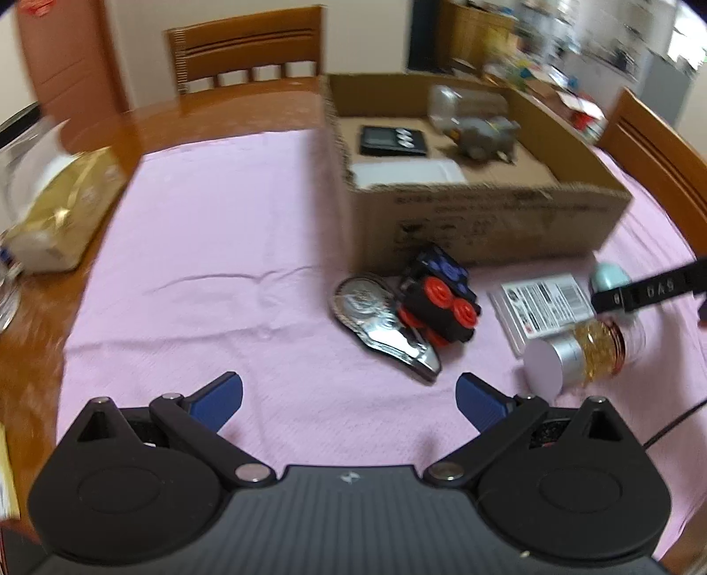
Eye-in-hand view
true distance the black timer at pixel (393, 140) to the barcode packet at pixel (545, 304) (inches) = 8.3
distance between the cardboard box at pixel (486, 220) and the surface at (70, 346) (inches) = 12.4
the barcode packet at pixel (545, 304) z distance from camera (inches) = 8.2
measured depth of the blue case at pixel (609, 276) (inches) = 8.4
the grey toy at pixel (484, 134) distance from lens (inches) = 10.6
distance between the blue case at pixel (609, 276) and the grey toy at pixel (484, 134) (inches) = 6.8
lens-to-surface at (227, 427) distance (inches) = 6.5
